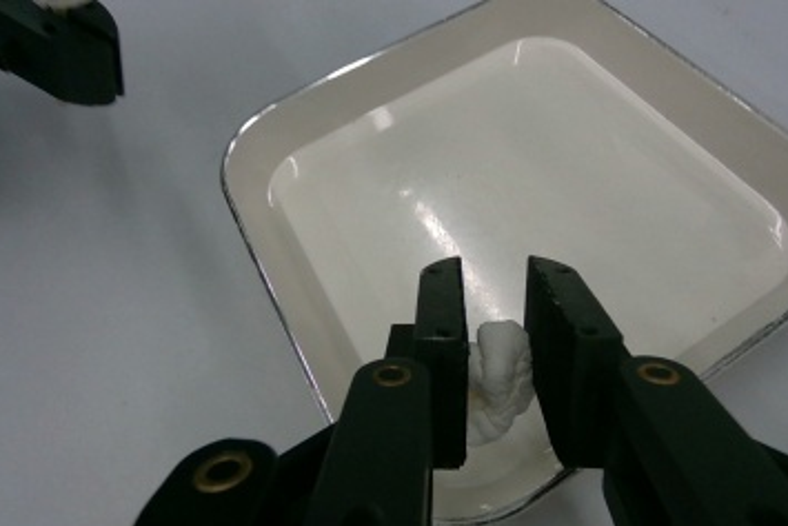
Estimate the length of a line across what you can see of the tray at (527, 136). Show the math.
Real size ≈ 15.1 cm
Edge pixels: (286, 330), (757, 116)
Size in pixels = √((757 − 286)² + (330 − 116)²) = 517 px
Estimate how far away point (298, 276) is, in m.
0.15
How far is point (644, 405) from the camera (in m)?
0.06
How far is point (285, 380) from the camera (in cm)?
13.8
